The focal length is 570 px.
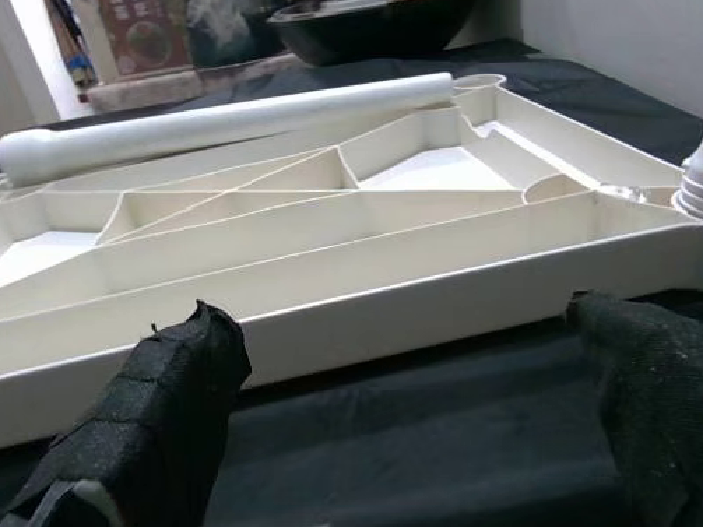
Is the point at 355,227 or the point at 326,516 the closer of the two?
the point at 326,516

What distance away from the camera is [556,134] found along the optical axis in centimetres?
37.0

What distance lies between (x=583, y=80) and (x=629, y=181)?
13.75 inches

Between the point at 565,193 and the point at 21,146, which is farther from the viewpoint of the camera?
the point at 21,146

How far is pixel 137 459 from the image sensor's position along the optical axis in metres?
0.065

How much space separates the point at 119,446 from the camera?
0.210 feet

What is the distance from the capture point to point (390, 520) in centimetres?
16.7

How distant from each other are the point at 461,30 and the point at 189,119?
0.619 metres

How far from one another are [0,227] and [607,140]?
41.0 cm

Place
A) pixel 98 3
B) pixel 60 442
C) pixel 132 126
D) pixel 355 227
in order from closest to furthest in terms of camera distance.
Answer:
pixel 60 442 → pixel 355 227 → pixel 132 126 → pixel 98 3

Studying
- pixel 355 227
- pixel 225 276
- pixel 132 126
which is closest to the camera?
pixel 225 276

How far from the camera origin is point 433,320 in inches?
8.36

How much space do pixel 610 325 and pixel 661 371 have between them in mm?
15

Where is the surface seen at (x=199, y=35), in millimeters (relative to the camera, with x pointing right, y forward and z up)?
(-285, 1082, 426)

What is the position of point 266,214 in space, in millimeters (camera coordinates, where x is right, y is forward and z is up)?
(-42, 284, 24)

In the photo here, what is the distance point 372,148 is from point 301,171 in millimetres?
59

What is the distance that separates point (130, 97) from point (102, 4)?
0.547 ft

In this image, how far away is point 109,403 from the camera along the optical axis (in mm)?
71

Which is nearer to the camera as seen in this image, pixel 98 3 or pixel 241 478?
pixel 241 478

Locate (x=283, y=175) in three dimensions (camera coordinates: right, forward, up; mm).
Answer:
(-46, 384, 59)

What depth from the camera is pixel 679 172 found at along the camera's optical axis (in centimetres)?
25.5

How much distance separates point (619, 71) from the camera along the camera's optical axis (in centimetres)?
60.3

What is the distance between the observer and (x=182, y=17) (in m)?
1.079
